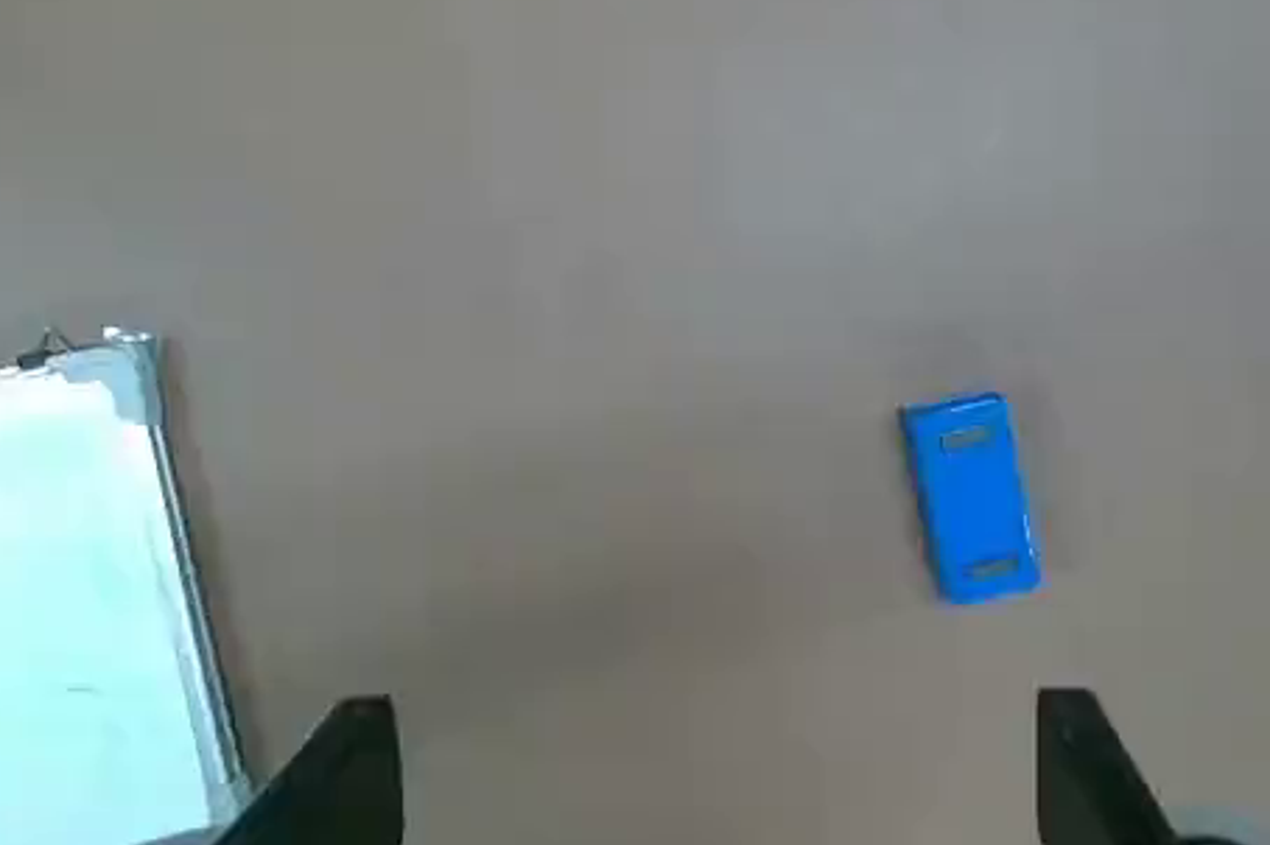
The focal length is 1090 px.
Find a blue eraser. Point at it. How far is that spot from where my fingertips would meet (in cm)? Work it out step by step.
Where the fingertips would meet: at (727, 697), depth ≈ 15.6 cm
Blue eraser: at (960, 440), depth ≈ 57.5 cm
Forward = object depth - fingertip depth = 57.5 - 15.6 = 41.9 cm
Right of the fingertips ≈ 10.1 cm
Down from the fingertips ≈ 1.0 cm
Straight-line distance = √(forward² + right² + down²) = √(41.9² + 10.1² + 1.0²) = 43.1 cm
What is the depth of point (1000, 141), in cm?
60.0
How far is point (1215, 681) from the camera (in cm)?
61.8
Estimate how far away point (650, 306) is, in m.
0.601
